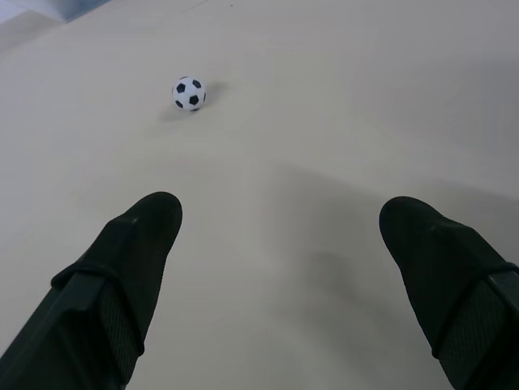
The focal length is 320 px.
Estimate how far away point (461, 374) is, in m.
0.066
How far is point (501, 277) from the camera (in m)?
0.061
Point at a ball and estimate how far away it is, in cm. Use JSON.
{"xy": [188, 93], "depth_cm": 24.5}
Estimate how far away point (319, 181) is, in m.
0.159
